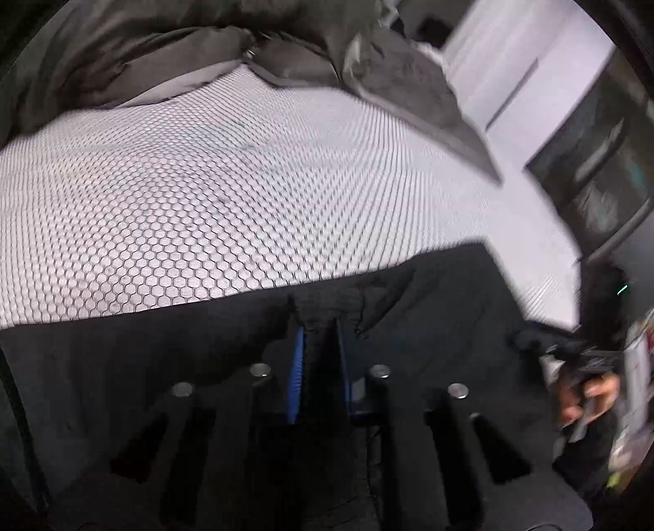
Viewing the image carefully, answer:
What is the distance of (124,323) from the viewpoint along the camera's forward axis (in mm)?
135

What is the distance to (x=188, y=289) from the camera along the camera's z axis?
0.171m

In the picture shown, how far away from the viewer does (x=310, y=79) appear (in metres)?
0.384

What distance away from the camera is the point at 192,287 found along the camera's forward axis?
0.567 ft

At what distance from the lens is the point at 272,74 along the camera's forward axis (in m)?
0.362

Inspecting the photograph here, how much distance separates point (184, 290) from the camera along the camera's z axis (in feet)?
0.555

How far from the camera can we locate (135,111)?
23.7 centimetres

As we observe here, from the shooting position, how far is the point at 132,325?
0.137 metres

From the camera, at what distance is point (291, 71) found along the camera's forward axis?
14.84 inches

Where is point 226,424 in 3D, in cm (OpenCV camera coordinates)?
(-2.6, 4.1, 5.3)
